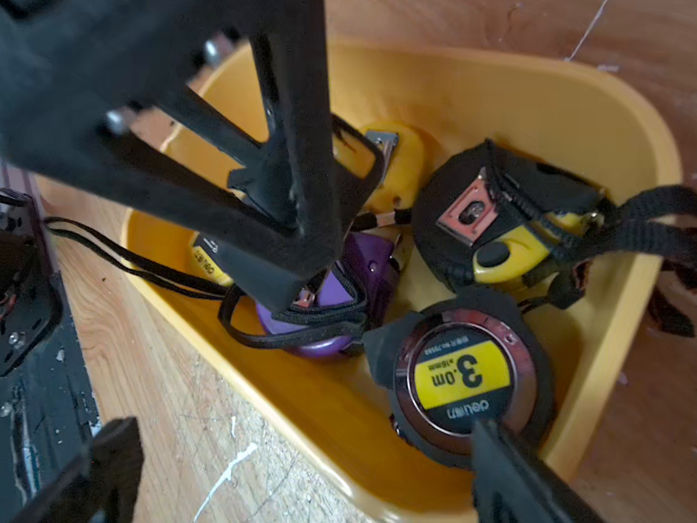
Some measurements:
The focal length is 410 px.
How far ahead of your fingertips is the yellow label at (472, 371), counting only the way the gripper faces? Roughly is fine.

around 5 cm

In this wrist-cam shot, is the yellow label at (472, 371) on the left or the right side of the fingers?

right

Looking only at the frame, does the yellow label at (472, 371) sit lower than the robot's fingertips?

no

